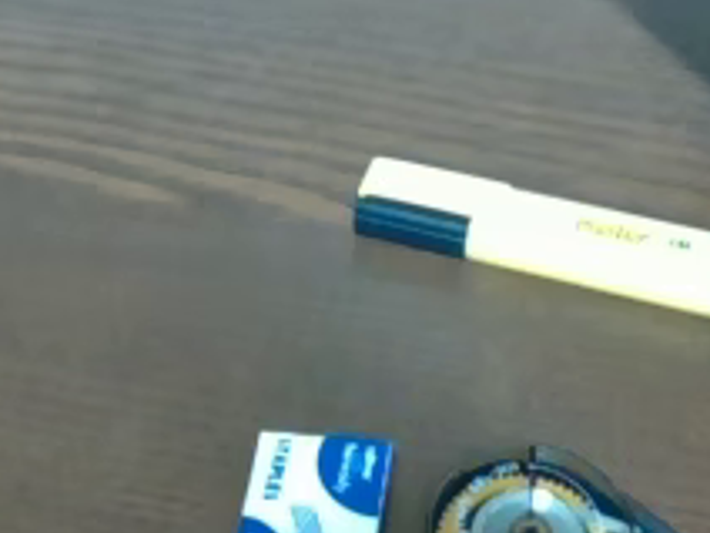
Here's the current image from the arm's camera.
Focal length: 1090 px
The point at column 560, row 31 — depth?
39.5 cm.
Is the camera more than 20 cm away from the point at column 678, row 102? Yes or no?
Yes
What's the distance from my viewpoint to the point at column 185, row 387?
Roughly 27.9 cm.
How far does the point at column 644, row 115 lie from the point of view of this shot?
Close to 36.1 cm.
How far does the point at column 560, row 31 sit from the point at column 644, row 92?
My estimate is 4.3 cm.
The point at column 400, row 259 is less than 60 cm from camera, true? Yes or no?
Yes
